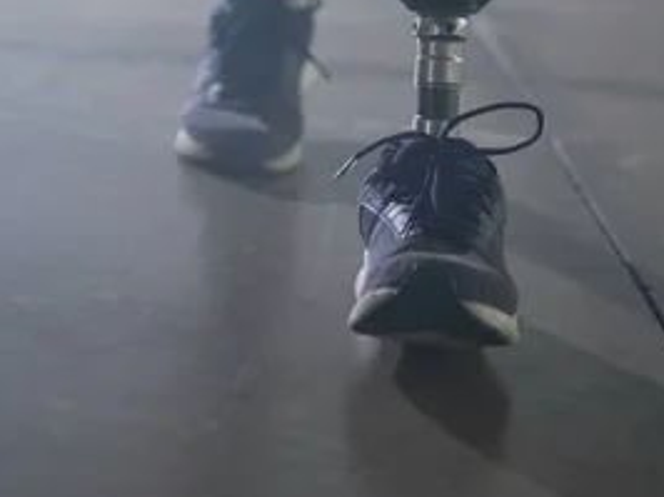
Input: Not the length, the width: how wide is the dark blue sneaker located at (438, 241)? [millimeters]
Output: Close to 93 mm.
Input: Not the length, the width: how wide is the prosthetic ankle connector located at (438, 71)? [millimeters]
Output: Close to 33 mm.
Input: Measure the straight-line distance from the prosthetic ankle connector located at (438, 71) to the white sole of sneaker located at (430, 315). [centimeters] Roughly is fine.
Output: Roughly 20 cm.
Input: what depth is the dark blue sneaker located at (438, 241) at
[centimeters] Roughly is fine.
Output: About 171 cm from the camera.
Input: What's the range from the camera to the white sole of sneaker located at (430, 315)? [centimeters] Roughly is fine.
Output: Roughly 168 cm from the viewpoint.
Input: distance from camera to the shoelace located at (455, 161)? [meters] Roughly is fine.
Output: Maybe 1.78 m.
